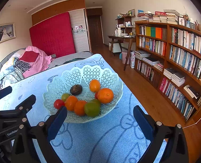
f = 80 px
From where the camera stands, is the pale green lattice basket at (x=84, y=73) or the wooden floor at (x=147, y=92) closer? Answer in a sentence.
The pale green lattice basket is closest.

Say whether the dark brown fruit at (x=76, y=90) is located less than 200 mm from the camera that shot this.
no

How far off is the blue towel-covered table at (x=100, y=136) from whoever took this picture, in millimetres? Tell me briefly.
Close to 142 mm.

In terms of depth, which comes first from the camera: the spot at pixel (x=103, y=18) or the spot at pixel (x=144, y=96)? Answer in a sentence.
The closer one is the spot at pixel (x=144, y=96).

